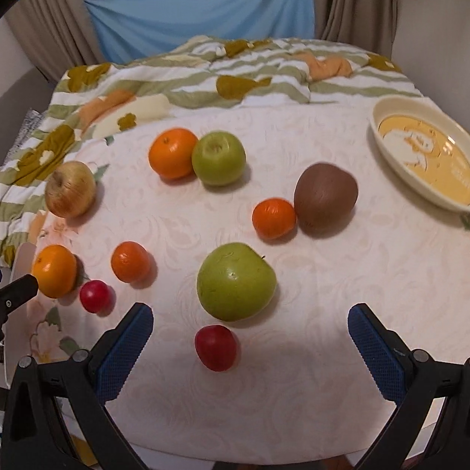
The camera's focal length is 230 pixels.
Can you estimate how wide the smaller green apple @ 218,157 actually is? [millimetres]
My estimate is 50 millimetres.
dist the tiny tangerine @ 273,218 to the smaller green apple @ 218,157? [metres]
I get 0.075 metres.
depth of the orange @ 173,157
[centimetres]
That's 21.0 centimetres.
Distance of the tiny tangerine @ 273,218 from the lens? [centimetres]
The camera is 17.6 centimetres from the tiny tangerine @ 273,218.
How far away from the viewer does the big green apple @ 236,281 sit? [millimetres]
142 millimetres or so.
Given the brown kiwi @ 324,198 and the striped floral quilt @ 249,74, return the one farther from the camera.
The striped floral quilt is farther.
